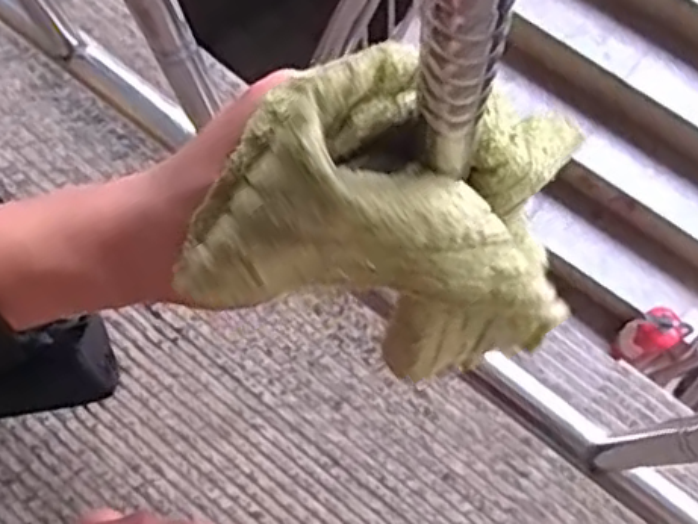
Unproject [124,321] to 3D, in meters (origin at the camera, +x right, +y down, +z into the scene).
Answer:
(-0.174, 0.047, 0.675)

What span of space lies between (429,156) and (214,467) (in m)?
0.46

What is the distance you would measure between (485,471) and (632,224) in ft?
7.52

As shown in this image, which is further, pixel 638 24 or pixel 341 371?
pixel 638 24

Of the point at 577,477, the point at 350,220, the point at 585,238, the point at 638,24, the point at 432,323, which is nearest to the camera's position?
the point at 350,220

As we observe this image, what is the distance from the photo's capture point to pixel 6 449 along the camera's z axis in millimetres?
661

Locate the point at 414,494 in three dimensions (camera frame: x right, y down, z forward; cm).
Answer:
(4.8, 17.3, 63.3)

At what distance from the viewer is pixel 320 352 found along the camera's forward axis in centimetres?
66.0

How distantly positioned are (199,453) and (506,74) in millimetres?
2201

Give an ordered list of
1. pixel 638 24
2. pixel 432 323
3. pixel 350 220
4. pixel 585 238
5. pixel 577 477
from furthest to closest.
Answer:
pixel 585 238 > pixel 638 24 > pixel 577 477 > pixel 432 323 > pixel 350 220

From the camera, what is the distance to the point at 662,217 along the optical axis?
268.4 cm

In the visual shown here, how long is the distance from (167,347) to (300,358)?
0.341ft

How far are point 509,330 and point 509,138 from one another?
8.1 cm

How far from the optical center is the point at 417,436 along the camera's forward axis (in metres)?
0.64

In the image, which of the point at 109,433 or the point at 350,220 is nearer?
the point at 350,220

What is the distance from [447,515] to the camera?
0.63 m

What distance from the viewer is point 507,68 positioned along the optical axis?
268.6 centimetres

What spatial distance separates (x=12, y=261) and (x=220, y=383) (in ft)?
1.27

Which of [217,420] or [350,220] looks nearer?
[350,220]

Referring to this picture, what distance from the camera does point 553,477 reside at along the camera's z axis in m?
0.63

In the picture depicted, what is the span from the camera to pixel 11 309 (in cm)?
29.9

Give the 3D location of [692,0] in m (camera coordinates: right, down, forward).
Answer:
(0.981, -0.747, 2.394)

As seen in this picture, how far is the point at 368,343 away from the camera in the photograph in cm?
65.9
